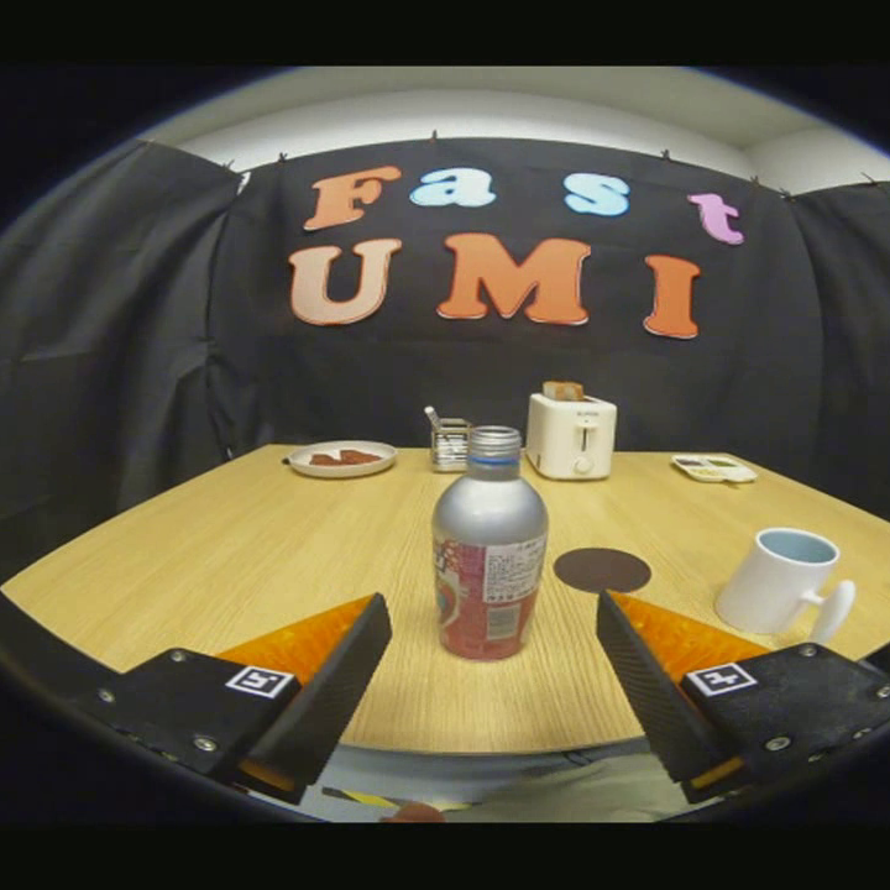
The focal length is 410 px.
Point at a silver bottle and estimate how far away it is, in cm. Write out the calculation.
Pixel: (488, 558)
Edges: (433, 543), (546, 543)
Apparent span = 546 - 433 = 113 px
Real span ≈ 6.1 cm
Distance from the camera = focal length × real span / apparent span = 410 × 6.1 / 113 = 22.1 cm
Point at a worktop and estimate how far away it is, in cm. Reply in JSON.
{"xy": [236, 558], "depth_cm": 32.9}
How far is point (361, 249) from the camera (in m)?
0.778
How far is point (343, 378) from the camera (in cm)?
86.2
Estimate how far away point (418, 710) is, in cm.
18.2
